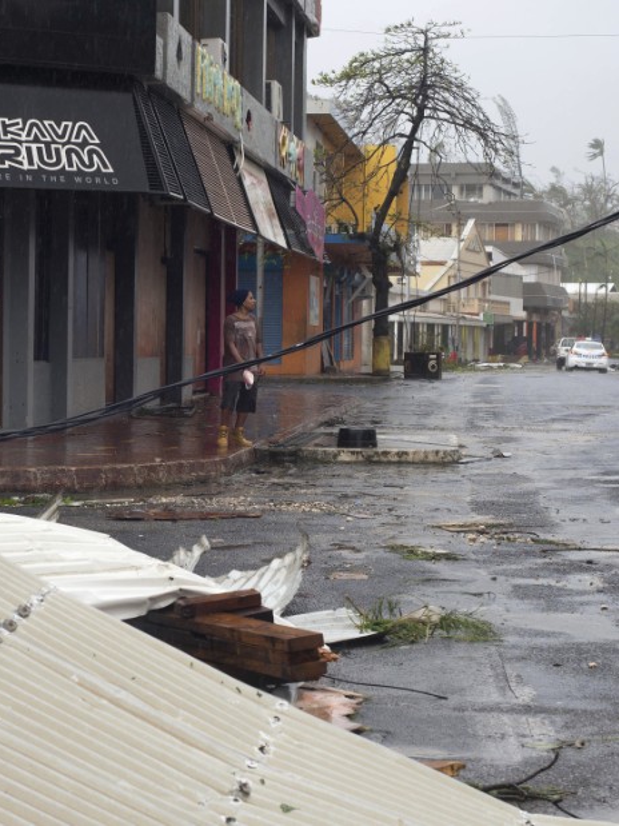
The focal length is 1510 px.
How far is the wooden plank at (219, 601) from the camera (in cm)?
561.3
